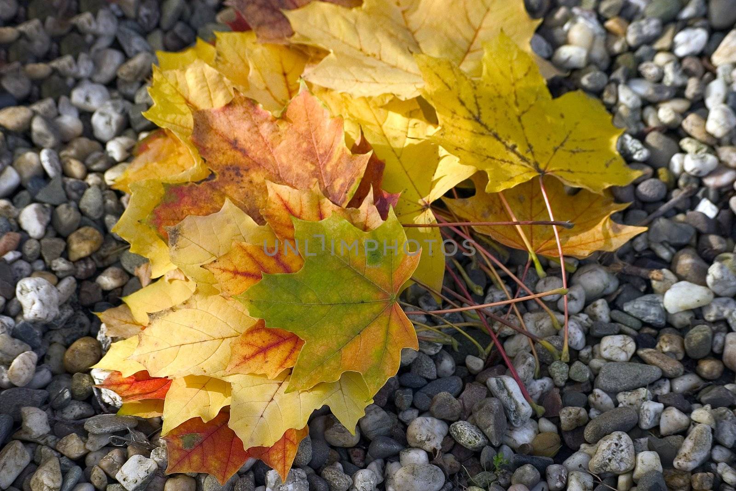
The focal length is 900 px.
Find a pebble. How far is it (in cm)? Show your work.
Position in the image: (625, 376)
Endpoints: (595, 379), (661, 372)
Size in the image = sqrt((661 - 595)^2 + (379 - 372)^2) = 66 px
Actual size: about 3.8 cm
Depth = focal length * actual size / size in the image = 900 * 3.8 / 66 = 51.8 cm
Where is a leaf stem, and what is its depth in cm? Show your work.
Position in the image: (561, 269)
Endpoints: (541, 175), (569, 361)
Size in the image = sqrt((569 - 541)^2 + (361 - 175)^2) = 188 px
Actual size: about 11.0 cm
Depth = focal length * actual size / size in the image = 900 * 11.0 / 188 = 52.7 cm
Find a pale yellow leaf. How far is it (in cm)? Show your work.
Position in the image: (193, 337)
Endpoints: (137, 361), (247, 314)
Size in the image = sqrt((247 - 137)^2 + (361 - 314)^2) = 120 px
Actual size: about 6.3 cm
Depth = focal length * actual size / size in the image = 900 * 6.3 / 120 = 47.2 cm
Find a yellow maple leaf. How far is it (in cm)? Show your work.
Position in the image: (522, 122)
Endpoints: (416, 58), (635, 175)
Size in the image = sqrt((635 - 416)^2 + (175 - 58)^2) = 248 px
Actual size: about 14.5 cm
Depth = focal length * actual size / size in the image = 900 * 14.5 / 248 = 52.6 cm
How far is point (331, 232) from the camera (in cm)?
46.0
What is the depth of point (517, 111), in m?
0.526
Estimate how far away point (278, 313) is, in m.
0.451
